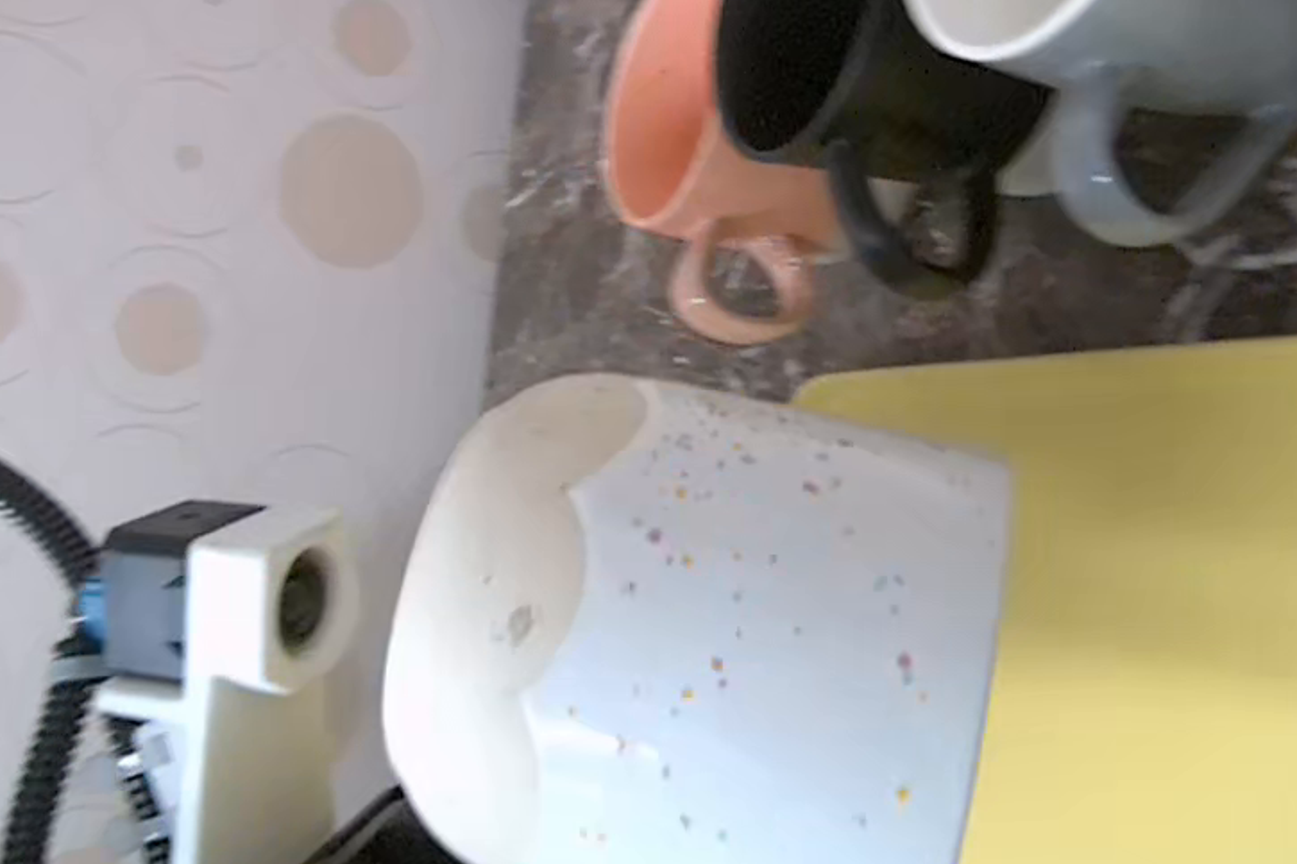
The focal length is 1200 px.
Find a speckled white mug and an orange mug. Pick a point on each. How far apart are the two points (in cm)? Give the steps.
Speckled white mug: at (687, 664), depth ≈ 18.1 cm
Orange mug: at (687, 188), depth ≈ 39.9 cm
Gap in the image plane ≈ 8.7 cm
Depth gap = 39.9 - 18.1 = 21.8 cm
Total distance = sqrt(gap in the image plane^2 + depth gap^2) = sqrt(8.7^2 + 21.8^2) = 23.5 cm
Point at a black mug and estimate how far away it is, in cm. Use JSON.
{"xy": [843, 99], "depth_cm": 31.0}
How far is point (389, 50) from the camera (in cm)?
89.7
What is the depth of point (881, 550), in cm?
18.5
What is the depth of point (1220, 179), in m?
0.27
